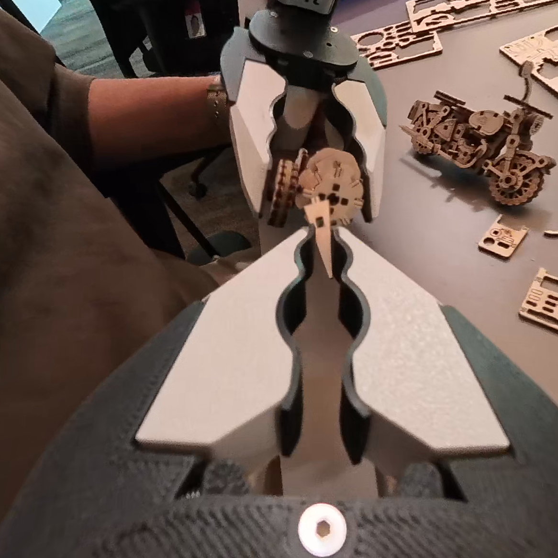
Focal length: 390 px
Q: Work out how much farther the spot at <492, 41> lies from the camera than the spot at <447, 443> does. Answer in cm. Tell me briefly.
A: 30.9cm, approximately.
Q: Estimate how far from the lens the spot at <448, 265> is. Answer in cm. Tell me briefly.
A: That's 25.0cm.
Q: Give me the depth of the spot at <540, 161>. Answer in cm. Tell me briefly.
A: 23.0cm.
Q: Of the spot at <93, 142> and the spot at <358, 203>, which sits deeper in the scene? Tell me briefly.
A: The spot at <93, 142>.
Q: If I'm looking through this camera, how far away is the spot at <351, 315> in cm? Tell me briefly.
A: The depth is 10.5cm.
